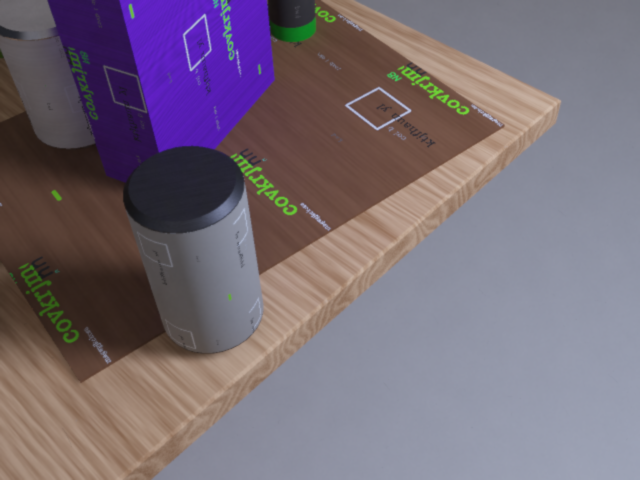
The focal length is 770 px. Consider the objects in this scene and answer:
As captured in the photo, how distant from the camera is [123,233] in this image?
0.56 metres

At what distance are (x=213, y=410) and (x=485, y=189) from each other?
1.11 meters

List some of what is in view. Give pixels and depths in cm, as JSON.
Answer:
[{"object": "can", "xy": [197, 246], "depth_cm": 40.8}]

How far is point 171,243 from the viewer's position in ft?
1.33

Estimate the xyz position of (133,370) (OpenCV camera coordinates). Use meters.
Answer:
(-0.117, 0.082, 0.485)

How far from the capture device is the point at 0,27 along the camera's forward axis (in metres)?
0.55

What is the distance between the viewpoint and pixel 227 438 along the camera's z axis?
3.843 ft

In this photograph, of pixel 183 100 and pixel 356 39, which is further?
pixel 356 39

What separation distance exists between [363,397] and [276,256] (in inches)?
28.21

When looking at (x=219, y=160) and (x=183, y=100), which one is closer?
(x=219, y=160)

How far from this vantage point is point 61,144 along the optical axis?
2.008ft

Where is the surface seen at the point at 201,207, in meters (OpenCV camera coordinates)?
(-0.062, -0.017, 0.403)

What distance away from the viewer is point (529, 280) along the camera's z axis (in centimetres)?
134.9

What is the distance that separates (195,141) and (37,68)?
123mm

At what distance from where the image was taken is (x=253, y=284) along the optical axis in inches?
18.37

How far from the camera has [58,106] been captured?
58.3 centimetres

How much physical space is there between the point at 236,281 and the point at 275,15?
1.098 ft

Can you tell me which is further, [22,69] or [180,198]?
[22,69]
